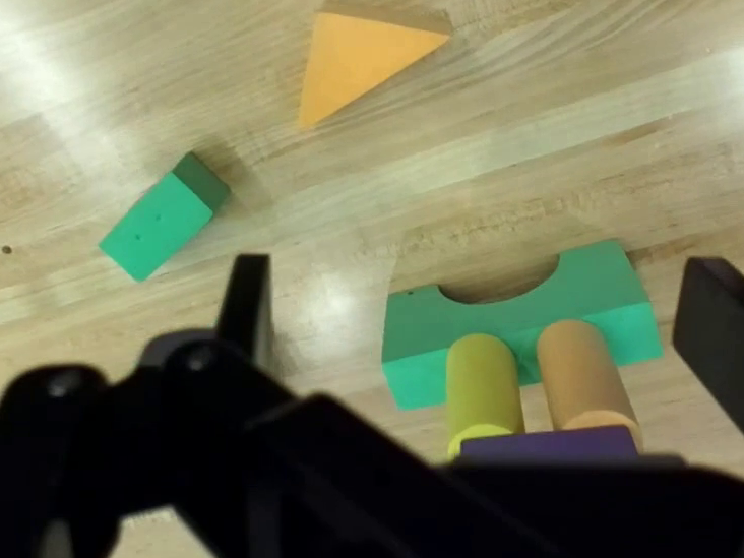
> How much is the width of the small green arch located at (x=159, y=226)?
The real width of the small green arch located at (x=159, y=226) is roughly 3.9cm.
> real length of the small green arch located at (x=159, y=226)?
At full length, the small green arch located at (x=159, y=226) measures close to 8.3cm.
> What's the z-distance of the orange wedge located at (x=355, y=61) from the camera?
The depth of the orange wedge located at (x=355, y=61) is 40.2cm.
